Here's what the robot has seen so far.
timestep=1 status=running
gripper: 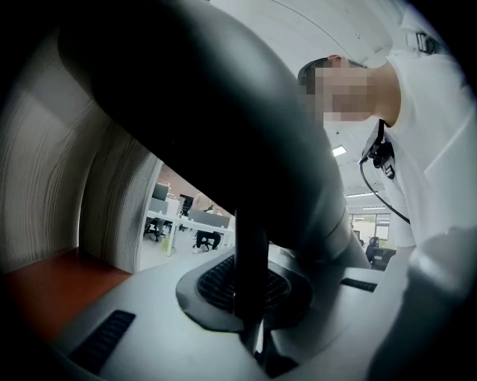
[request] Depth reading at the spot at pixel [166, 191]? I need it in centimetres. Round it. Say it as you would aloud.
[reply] Two hundred four centimetres
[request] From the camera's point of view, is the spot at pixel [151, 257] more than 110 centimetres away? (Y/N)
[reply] Y
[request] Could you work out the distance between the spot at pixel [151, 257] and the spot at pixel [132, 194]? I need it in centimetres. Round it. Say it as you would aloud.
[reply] Two hundred thirty-four centimetres
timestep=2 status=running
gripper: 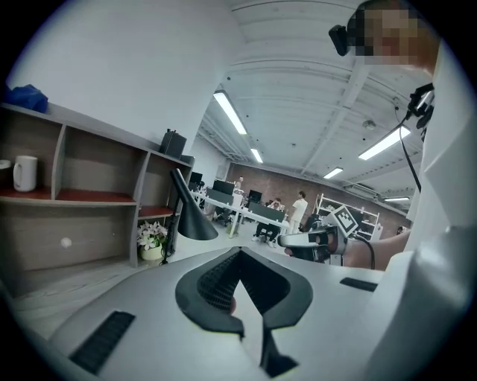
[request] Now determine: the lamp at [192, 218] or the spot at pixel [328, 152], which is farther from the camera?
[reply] The spot at pixel [328, 152]
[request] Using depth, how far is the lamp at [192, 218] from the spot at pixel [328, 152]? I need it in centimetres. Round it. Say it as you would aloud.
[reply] Three hundred fifty centimetres
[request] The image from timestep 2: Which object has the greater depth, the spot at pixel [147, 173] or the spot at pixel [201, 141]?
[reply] The spot at pixel [201, 141]
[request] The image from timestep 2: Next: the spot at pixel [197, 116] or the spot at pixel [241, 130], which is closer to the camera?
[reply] The spot at pixel [197, 116]
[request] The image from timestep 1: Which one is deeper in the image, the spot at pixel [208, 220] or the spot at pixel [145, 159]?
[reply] The spot at pixel [208, 220]
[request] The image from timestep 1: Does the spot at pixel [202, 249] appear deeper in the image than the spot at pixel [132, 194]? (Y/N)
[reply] Y
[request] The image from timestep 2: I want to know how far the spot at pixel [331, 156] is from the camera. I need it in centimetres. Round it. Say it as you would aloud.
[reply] Two hundred fifty-three centimetres
